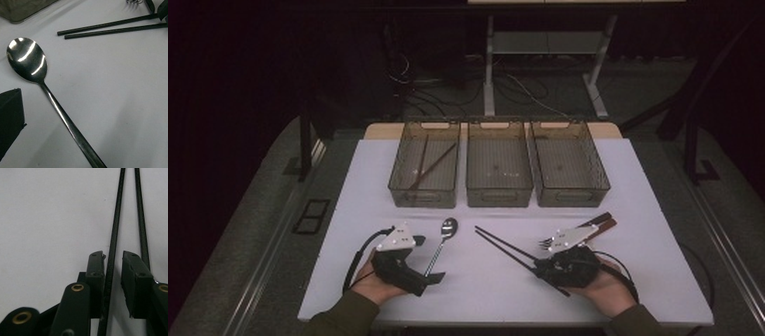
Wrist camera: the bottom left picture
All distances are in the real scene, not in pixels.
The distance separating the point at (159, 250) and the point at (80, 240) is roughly 6.5 cm.
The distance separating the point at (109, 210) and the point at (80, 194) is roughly 3.4 cm.
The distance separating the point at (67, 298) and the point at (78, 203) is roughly 10.8 cm.
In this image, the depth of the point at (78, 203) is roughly 14.9 cm.
